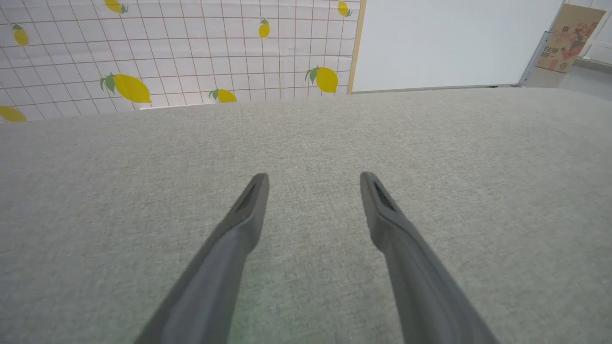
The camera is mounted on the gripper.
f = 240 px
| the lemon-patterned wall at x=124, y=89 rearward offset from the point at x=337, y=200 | 507 millimeters |
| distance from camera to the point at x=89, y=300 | 101 millimeters |
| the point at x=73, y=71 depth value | 603 millimeters |
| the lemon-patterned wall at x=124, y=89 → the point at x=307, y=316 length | 815 millimeters |
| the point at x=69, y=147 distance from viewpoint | 195 millimeters |
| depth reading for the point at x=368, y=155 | 204 millimeters |
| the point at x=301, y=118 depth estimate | 259 millimeters |
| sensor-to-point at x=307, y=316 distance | 101 millimeters |
